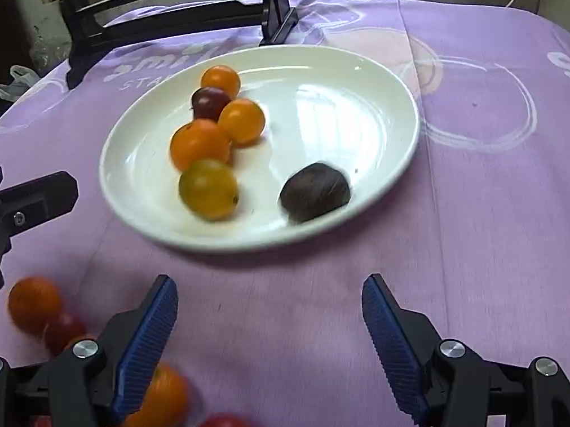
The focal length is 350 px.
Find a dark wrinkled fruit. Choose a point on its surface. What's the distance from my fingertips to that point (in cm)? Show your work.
Where the fingertips would meet: at (273, 287), depth ~ 12.9 cm
Dark wrinkled fruit: at (317, 190), depth ~ 19.7 cm
Forward = object depth - fingertip depth = 19.7 - 12.9 = 6.8 cm
Right of the fingertips ~ 2.6 cm
Down from the fingertips ~ -3.7 cm
Straight-line distance = sqrt(forward**2 + right**2 + down**2) = sqrt(6.8**2 + 2.6**2 + (-3.7)**2) = 8.2 cm
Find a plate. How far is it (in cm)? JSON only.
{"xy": [332, 106], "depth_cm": 29.4}
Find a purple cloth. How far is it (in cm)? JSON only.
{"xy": [537, 226], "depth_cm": 17.9}
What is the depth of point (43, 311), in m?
0.18
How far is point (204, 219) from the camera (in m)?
0.23
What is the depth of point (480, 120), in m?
0.25
